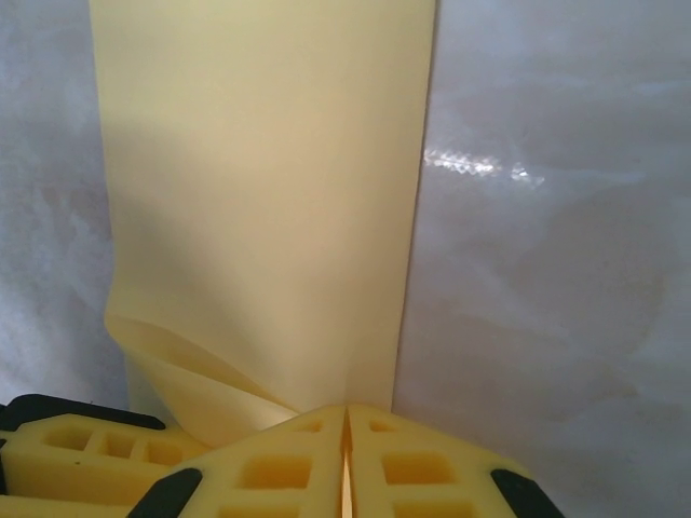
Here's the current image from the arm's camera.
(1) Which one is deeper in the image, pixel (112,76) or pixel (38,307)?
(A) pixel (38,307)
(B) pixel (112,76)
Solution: (A) pixel (38,307)
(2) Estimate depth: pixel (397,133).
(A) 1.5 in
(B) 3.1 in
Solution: (B) 3.1 in
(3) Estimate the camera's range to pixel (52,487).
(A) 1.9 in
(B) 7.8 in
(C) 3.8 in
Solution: (C) 3.8 in
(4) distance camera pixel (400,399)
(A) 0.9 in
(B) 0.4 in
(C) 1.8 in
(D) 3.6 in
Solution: (D) 3.6 in
